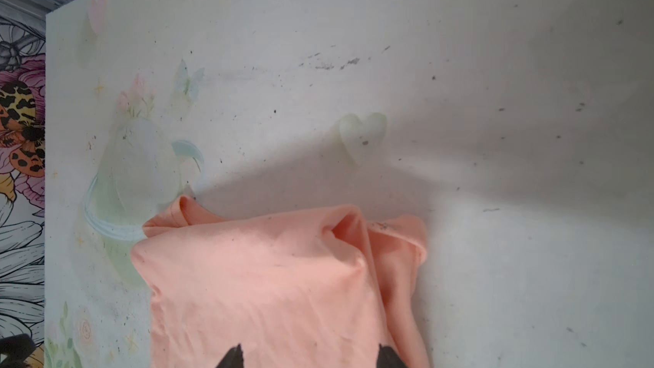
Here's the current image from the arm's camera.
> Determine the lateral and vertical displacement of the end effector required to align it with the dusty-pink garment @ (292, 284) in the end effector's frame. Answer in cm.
left 1.1 / down 3.6
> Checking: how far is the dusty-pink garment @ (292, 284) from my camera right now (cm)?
18.2
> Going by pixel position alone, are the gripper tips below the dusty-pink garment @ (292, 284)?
yes
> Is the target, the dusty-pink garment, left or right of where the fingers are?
left
